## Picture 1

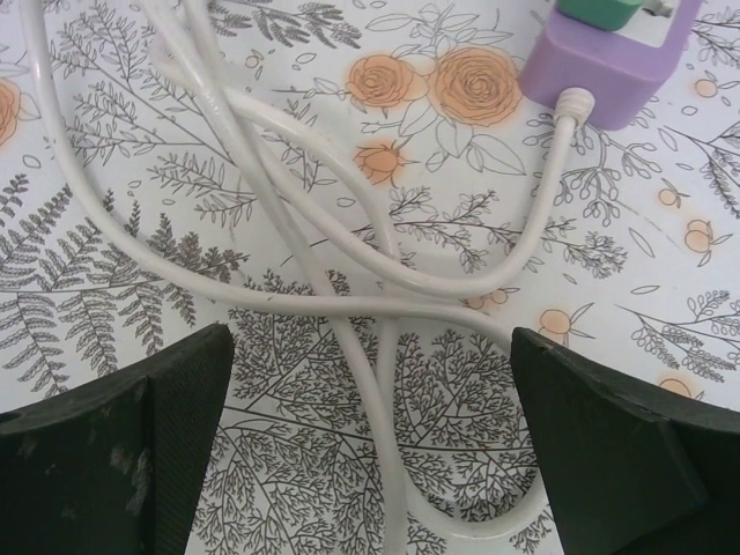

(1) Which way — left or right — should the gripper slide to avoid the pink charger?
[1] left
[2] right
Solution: 1
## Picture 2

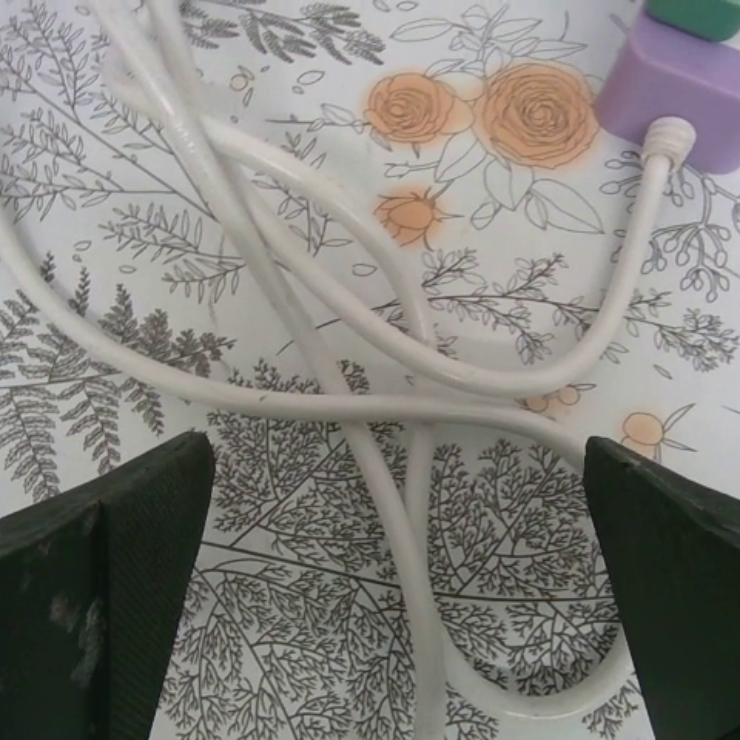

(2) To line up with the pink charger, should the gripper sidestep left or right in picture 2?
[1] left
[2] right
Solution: 2
